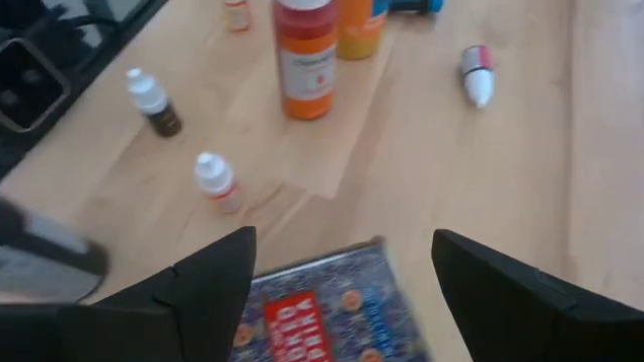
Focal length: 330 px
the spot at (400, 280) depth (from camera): 18.0 cm
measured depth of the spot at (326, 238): 18.9 cm
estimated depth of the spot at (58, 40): 21.3 cm
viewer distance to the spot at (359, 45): 24.1 cm
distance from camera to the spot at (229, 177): 17.1 cm
